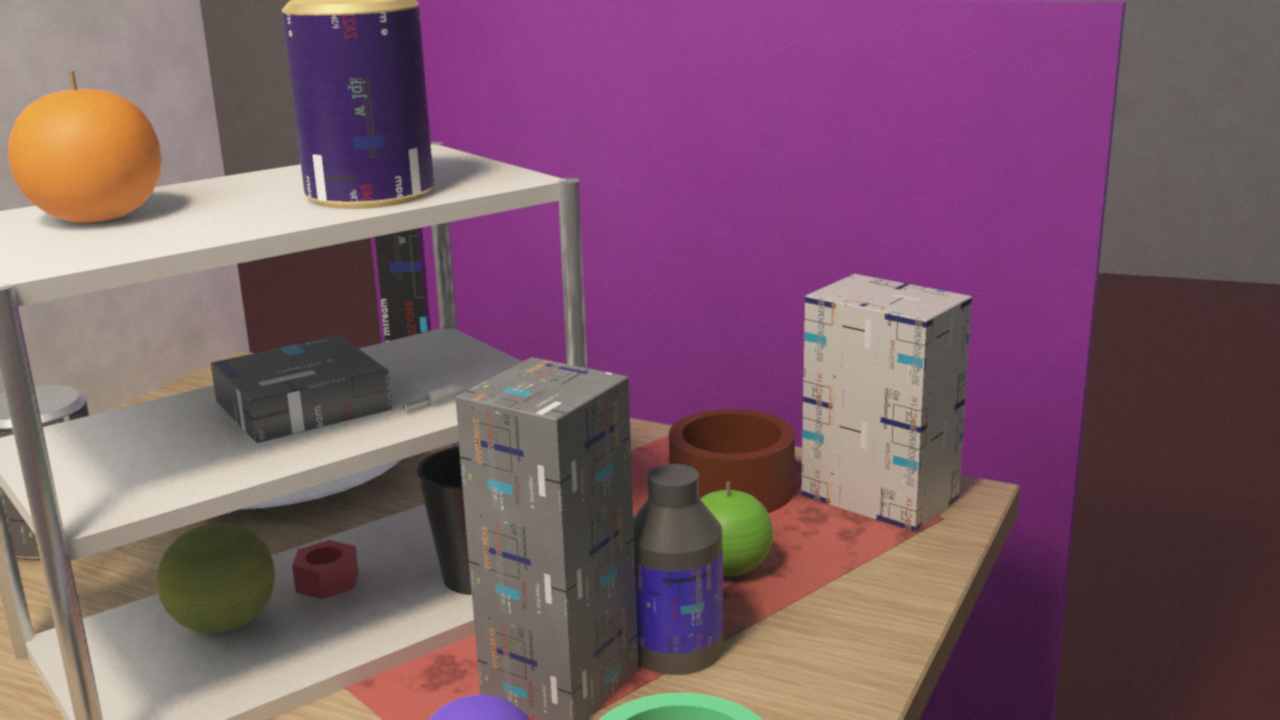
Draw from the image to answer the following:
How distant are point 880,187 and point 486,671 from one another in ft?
2.220

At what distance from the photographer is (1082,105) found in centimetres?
112.0

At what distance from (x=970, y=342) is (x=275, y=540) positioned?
2.210ft

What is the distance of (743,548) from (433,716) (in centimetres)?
27.4

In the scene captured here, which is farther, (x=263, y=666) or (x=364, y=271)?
(x=364, y=271)

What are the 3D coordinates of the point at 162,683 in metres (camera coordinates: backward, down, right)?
(-0.753, 0.190, -0.281)

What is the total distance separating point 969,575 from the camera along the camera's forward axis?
0.866 m

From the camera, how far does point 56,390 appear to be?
0.934 m

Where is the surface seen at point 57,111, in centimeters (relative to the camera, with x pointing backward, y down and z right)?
(-66.1, -12.8, -30.1)

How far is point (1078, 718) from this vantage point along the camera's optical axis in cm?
194.8

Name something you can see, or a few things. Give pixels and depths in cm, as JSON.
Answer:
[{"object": "can", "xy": [359, 101], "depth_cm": 68.8}, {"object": "box", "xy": [300, 387], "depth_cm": 75.3}]

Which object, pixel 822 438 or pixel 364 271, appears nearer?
pixel 822 438

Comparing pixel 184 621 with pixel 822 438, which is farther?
pixel 822 438

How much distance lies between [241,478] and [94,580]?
26.6 cm

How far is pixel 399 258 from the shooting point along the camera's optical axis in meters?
1.105

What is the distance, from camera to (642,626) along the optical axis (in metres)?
0.763

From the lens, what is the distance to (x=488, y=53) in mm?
1376

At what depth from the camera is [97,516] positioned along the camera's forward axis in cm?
66.3
